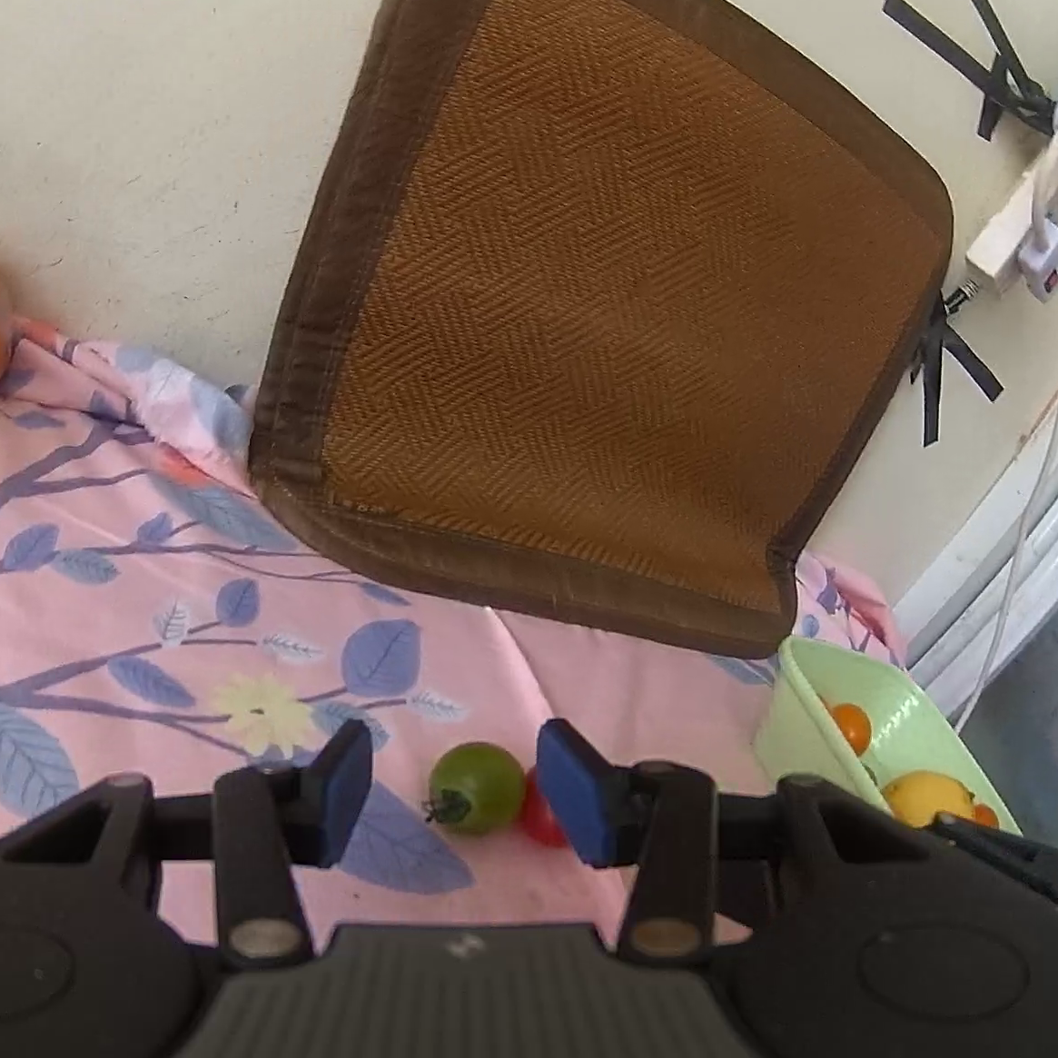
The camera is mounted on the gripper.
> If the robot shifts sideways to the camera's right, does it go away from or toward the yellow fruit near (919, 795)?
Toward.
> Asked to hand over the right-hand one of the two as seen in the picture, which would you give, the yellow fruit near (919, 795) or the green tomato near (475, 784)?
The yellow fruit.
